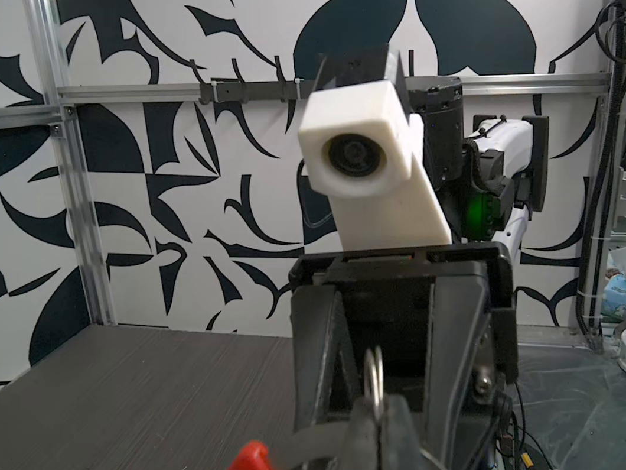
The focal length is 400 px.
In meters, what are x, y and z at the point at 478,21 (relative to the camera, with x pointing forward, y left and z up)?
(0.605, -0.279, 0.337)

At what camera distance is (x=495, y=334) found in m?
0.168

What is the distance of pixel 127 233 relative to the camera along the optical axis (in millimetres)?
931

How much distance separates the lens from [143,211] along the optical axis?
903 mm

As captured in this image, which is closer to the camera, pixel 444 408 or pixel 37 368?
pixel 444 408

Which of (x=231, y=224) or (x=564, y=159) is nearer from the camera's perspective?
(x=564, y=159)

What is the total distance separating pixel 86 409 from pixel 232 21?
0.645m

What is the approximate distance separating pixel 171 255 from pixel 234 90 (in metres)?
0.375

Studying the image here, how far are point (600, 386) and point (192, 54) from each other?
0.887 metres

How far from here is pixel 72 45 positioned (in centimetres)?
82.7

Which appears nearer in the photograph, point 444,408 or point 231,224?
point 444,408

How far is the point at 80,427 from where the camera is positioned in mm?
674

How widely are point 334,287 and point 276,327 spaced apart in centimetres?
75.8

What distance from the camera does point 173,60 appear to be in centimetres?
77.7

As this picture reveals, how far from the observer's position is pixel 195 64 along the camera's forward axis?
0.768 m

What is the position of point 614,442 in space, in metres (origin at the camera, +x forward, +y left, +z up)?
(0.497, -0.404, -0.260)

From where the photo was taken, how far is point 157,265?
938 millimetres
